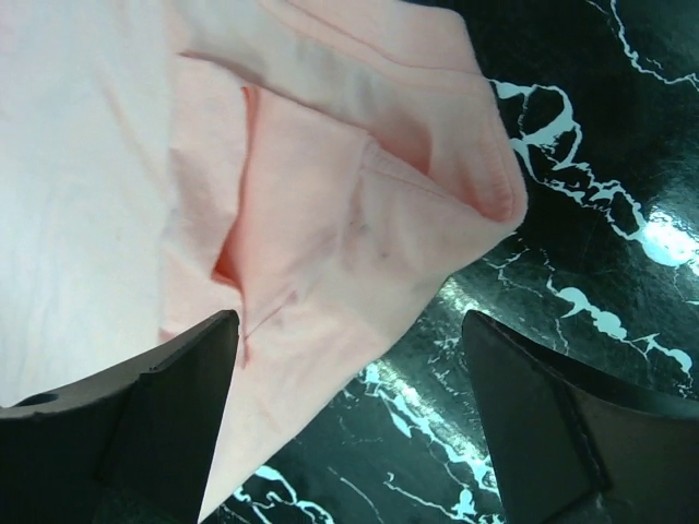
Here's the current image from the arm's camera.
The range from the camera to the surface at (428,222) is 17 cm.
The range from the camera to the surface at (512,338) is 11 cm.
The range from the camera to the surface at (176,374) is 10 cm.
The range from the camera to the surface at (43,268) is 36 cm.
The range from the camera to the surface at (461,346) is 20 cm.
